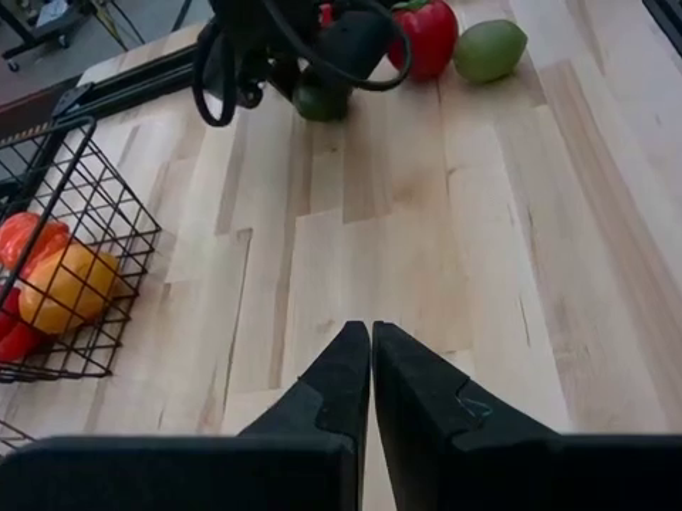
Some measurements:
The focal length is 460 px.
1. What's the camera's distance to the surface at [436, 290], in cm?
31.9
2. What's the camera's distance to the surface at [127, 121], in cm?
63.0
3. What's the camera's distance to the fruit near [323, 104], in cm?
42.7
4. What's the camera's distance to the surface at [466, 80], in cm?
41.7
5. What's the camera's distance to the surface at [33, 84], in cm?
324.2
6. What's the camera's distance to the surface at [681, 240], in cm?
27.9
